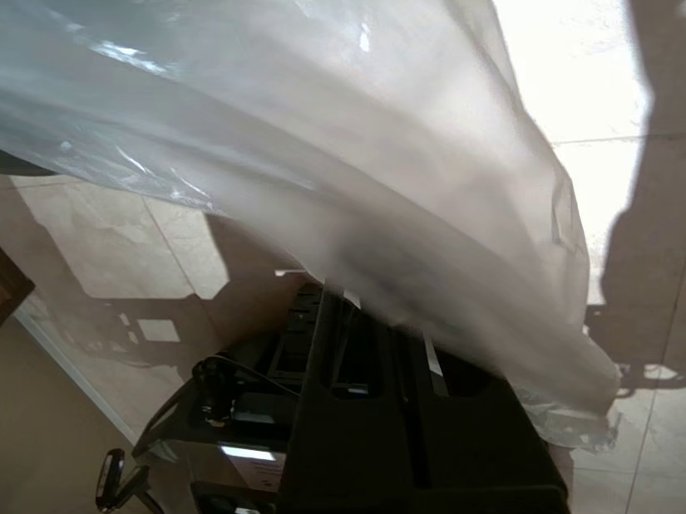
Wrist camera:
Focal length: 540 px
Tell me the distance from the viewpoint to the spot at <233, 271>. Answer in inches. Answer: 28.5 inches
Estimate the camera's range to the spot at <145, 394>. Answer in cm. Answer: 102.9 centimetres
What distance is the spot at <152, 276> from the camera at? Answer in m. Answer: 0.776 metres
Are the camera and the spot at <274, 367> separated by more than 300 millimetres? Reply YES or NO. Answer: YES
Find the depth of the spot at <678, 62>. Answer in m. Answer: 0.425 metres
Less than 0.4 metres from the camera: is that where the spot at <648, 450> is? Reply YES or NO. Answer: NO
